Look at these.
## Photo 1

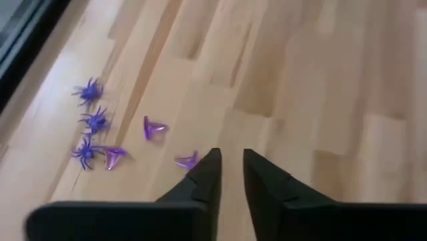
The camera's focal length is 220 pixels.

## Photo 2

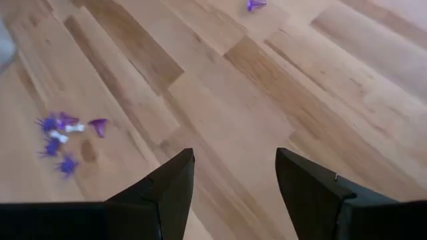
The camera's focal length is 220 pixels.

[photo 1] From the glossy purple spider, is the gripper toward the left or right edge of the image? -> right
